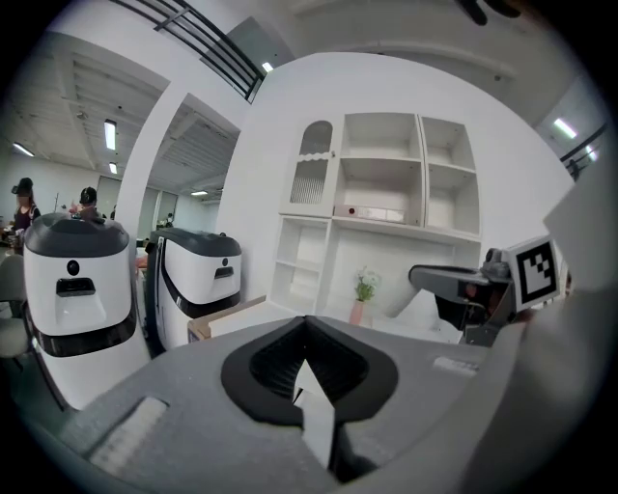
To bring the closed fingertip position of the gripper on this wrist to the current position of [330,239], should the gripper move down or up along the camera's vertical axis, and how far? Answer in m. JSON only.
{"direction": "up", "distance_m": 0.080}

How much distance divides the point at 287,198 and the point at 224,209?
1.00 meters

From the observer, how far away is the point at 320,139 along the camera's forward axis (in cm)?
70.5

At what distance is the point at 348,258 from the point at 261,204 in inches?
32.43

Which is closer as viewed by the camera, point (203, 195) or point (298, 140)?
point (298, 140)

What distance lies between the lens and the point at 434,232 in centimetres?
49.1

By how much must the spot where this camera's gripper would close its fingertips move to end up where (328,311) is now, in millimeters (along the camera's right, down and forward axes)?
(118, 341, 709)

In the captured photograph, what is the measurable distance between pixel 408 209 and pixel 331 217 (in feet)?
1.52

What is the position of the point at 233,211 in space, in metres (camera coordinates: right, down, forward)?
(-0.732, -0.329, 1.326)

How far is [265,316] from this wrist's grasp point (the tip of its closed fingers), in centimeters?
64.1

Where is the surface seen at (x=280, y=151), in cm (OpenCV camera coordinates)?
(-23.4, -80.5, 112.2)

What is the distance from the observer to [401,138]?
0.72 meters

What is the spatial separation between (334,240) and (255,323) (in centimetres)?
56.3

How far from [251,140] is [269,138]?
0.28 m

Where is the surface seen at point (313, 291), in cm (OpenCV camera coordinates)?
(3.8, 31.6, 95.4)

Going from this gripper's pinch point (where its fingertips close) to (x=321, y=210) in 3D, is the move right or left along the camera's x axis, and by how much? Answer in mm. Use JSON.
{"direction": "right", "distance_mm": 56}

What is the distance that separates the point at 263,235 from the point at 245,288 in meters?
0.50

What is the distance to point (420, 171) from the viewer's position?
0.53 metres

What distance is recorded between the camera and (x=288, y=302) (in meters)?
0.82

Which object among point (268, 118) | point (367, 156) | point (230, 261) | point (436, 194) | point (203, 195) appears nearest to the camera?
point (367, 156)

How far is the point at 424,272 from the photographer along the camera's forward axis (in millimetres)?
156

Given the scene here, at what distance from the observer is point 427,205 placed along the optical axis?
50.9 centimetres

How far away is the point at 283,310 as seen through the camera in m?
0.74

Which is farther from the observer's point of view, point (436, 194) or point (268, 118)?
point (268, 118)

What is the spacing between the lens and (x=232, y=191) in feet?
4.46

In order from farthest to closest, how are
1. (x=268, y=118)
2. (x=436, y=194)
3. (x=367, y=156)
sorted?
(x=268, y=118) > (x=436, y=194) > (x=367, y=156)
